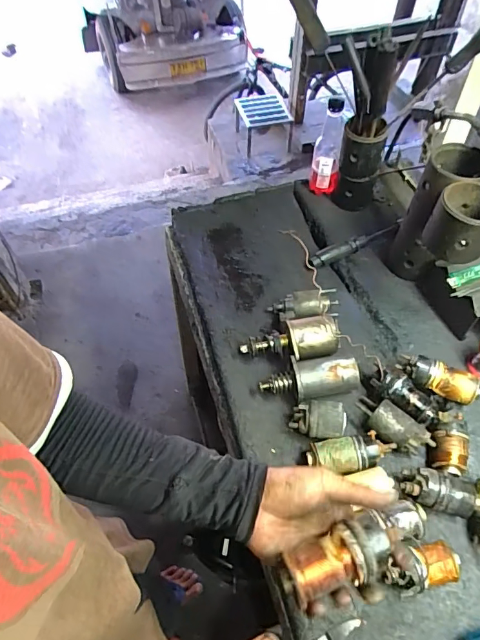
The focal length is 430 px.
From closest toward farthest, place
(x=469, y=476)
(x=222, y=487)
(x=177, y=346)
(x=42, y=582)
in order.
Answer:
(x=42, y=582), (x=222, y=487), (x=469, y=476), (x=177, y=346)

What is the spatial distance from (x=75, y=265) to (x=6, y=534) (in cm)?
191.0

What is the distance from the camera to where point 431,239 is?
643 millimetres

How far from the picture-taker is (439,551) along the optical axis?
51.4 cm

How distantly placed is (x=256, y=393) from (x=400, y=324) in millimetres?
286

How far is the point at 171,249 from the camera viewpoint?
0.924m

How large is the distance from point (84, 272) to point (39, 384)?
1750 millimetres

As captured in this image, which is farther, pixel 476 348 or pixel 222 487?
pixel 476 348

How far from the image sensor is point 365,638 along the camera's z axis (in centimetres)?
49.6

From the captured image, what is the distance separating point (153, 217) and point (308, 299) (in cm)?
210.4

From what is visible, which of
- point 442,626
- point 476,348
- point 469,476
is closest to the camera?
point 442,626

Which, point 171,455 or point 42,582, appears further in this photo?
point 171,455

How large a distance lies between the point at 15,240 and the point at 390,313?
2.438 meters

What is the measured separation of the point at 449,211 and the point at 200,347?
0.461 metres

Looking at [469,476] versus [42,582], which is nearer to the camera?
[42,582]

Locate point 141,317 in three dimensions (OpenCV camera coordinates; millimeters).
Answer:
(-425, -10, 1851)

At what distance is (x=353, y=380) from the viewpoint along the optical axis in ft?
2.135

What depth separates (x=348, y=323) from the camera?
779 millimetres

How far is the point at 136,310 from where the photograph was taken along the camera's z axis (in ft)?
6.170

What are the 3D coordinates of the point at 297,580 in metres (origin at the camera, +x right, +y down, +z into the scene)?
(0.048, 0.221, 0.364)

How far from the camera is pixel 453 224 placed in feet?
1.934

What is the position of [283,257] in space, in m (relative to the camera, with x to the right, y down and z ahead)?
(0.090, -0.129, 0.882)

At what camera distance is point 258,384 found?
2.287 feet
